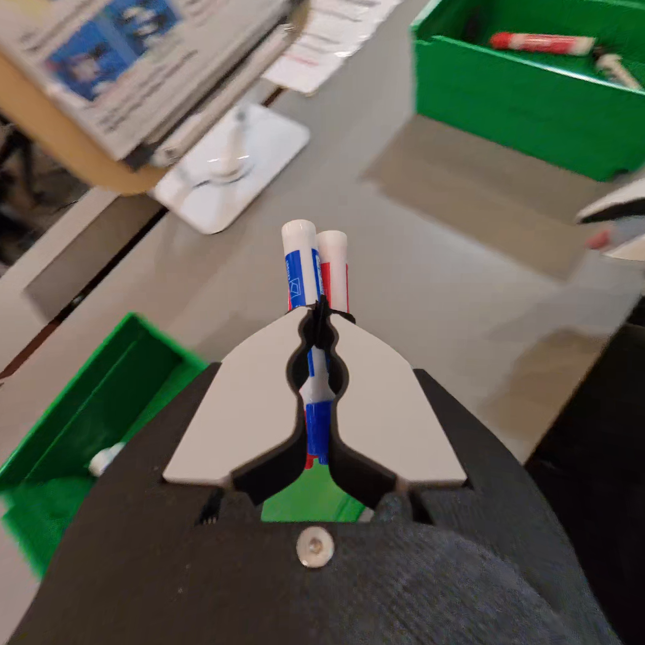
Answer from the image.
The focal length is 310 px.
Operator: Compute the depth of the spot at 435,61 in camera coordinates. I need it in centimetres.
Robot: The camera is 38.8 cm from the spot at 435,61.
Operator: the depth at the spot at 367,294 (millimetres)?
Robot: Approximately 383 mm.
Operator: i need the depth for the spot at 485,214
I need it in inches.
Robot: I'd estimate 15.3 in.
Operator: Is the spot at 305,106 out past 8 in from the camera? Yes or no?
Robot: Yes.
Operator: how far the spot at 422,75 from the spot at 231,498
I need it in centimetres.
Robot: Around 51.9 cm, point to point.
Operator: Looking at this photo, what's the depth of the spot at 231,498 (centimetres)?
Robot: Maybe 5.8 cm.
